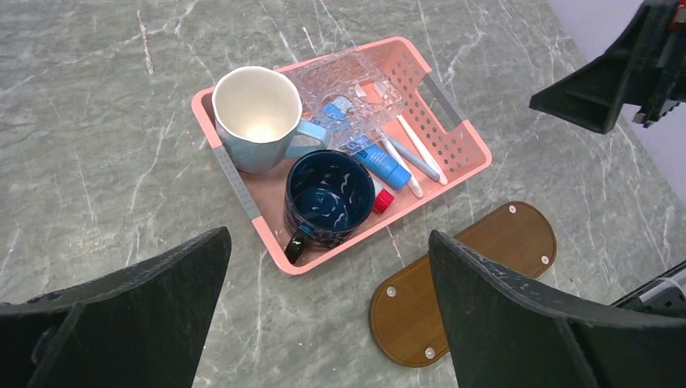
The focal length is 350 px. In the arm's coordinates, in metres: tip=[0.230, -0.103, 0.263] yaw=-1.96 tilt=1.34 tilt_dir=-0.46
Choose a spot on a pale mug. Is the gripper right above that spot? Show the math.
Pale mug: pixel (256, 97)
Where the gripper would land: (265, 309)
Offset right in the picture ≈ -0.040 m
Offset up in the picture ≈ 0.182 m
Picture right, in the arm's axes = (cos(yaw), sin(yaw)) = (cos(-1.96), sin(-1.96)) = (-0.379, -0.925)
Picture up, in the arm's axes = (-sin(yaw), cos(yaw)) = (0.925, -0.379)
Move = offset right × picture right + offset up × picture up = -0.040 × (-0.379, -0.925) + 0.182 × (0.925, -0.379) = (0.184, -0.032) m
Target = tip + move = (0.230, -0.103) + (0.184, -0.032) = (0.414, -0.135) m
Distance to move = √(0.184² + (-0.032)²) = 0.187 m
Lined up (within 0.02 m)? 0.187 ≥ 0.02, so no
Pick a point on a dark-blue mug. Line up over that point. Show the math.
Dark-blue mug: pixel (329, 185)
Where the gripper would land: (265, 309)
Offset right in the picture ≈ 0.055 m
Offset up in the picture ≈ 0.136 m
Picture right, in the arm's axes = (cos(yaw), sin(yaw)) = (cos(-1.96), sin(-1.96)) = (-0.379, -0.925)
Picture up, in the arm's axes = (-sin(yaw), cos(yaw)) = (0.925, -0.379)
Move = offset right × picture right + offset up × picture up = 0.055 × (-0.379, -0.925) + 0.136 × (0.925, -0.379) = (0.105, -0.102) m
Target = tip + move = (0.230, -0.103) + (0.105, -0.102) = (0.335, -0.205) m
Distance to move = √(0.105² + (-0.102)²) = 0.146 m
Lined up already (within 0.02 m)? 0.146 ≥ 0.02, so no
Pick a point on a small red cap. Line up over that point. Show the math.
Small red cap: pixel (384, 198)
Where the gripper would land: (265, 309)
Offset right in the picture ≈ 0.125 m
Offset up in the picture ≈ 0.132 m
Picture right, in the arm's axes = (cos(yaw), sin(yaw)) = (cos(-1.96), sin(-1.96)) = (-0.379, -0.925)
Picture up, in the arm's axes = (-sin(yaw), cos(yaw)) = (0.925, -0.379)
Move = offset right × picture right + offset up × picture up = 0.125 × (-0.379, -0.925) + 0.132 × (0.925, -0.379) = (0.075, -0.166) m
Target = tip + move = (0.230, -0.103) + (0.075, -0.166) = (0.305, -0.269) m
Distance to move = √(0.075² + (-0.166)²) = 0.182 m
Lined up already (within 0.02 m)? 0.182 ≥ 0.02, so no
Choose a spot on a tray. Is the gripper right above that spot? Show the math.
Tray: pixel (458, 149)
Where the gripper would land: (265, 309)
Offset right in the picture ≈ 0.222 m
Offset up in the picture ≈ 0.205 m
Picture right, in the arm's axes = (cos(yaw), sin(yaw)) = (cos(-1.96), sin(-1.96)) = (-0.379, -0.925)
Picture up, in the arm's axes = (-sin(yaw), cos(yaw)) = (0.925, -0.379)
Move = offset right × picture right + offset up × picture up = 0.222 × (-0.379, -0.925) + 0.205 × (0.925, -0.379) = (0.105, -0.283) m
Target = tip + move = (0.230, -0.103) + (0.105, -0.283) = (0.335, -0.386) m
Distance to move = √(0.105² + (-0.283)²) = 0.302 m
Lined up (within 0.02 m)? 0.302 ≥ 0.02, so no
